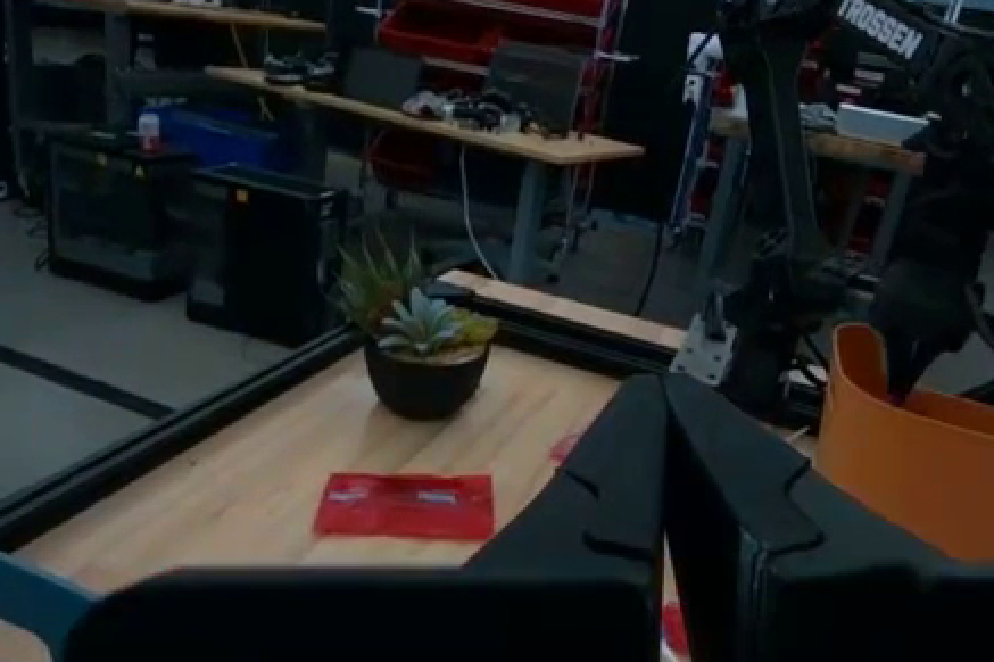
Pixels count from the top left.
With y measured upward from the image's bottom edge, is the y of the red packet at x=428, y=506 less than the y of the plant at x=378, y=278?
Answer: Yes
If the photo were a map with north at the top, would the plant be south of the red packet at x=428, y=506?
Answer: No
